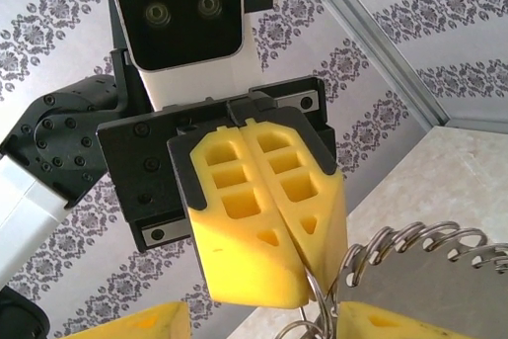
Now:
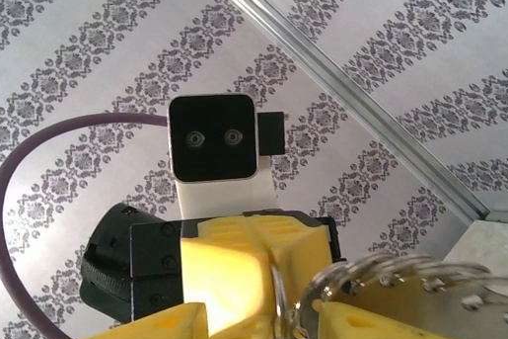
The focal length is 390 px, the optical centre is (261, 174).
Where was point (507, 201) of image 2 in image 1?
[468, 108]
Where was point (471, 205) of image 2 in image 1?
[433, 111]
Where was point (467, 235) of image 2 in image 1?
[425, 140]
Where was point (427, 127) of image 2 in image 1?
[403, 25]
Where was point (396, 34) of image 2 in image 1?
out of view
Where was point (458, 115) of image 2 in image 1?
[437, 12]
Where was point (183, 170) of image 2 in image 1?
moved
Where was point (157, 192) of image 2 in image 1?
hidden
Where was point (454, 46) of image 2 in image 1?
out of view
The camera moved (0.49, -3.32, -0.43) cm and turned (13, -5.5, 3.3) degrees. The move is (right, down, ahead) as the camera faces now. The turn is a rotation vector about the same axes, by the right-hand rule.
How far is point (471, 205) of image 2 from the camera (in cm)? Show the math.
Same point in image 1: (433, 111)
Lens distortion: small
Corrected for the turn = (433, 111) rotated by (-13, 5.5, -3.3) degrees = (476, 188)
Parallax in y = 188 - 205 = -17 px
Pixels from centre = 188 - 174 = 14 px
Depth = (focal length × move down - pixels from centre × move ahead) / parallax = (390 × (-3.32) - 14 × (-0.43)) / (-17) = (-1294.8 - (-6.02)) / (-17) = -1288.78 / (-17) = 75.8 cm
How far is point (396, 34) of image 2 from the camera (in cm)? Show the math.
Same point in image 1: out of view, so can't triangulate
Estimated depth ≈ 52.7 cm
